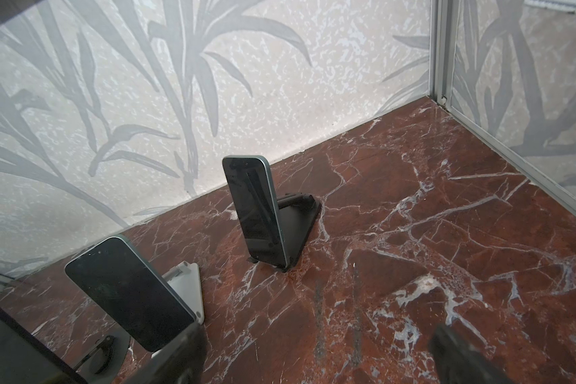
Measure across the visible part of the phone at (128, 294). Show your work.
Real size ≈ 7.5 cm
Opposite edges: (107, 313), (155, 270)
Size in the image = √((155 − 107)² + (313 − 270)²) = 64 px
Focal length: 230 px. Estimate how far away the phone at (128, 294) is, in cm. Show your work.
Distance from the camera = focal length × real size ÷ size in the image = 230 × 7.5 ÷ 64 = 27.0 cm
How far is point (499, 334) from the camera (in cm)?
21.4
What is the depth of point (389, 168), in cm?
38.3
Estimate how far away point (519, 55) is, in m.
0.313
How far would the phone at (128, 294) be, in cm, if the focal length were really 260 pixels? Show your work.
Distance from the camera = focal length × real size ÷ size in the image = 260 × 7.5 ÷ 64 = 30.5 cm
